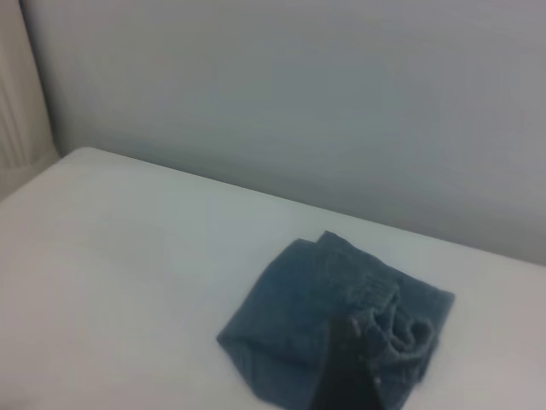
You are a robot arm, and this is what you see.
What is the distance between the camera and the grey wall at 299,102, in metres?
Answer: About 0.921m.
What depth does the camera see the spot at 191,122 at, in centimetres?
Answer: The depth is 105.1cm.
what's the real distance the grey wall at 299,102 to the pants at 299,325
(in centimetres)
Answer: Roughly 40.5cm in a straight line.
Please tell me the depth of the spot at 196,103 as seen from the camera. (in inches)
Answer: I'd estimate 39.9in.
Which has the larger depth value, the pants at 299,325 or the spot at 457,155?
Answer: That's the spot at 457,155.
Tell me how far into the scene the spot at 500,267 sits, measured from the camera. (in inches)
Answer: About 33.0in from the camera.
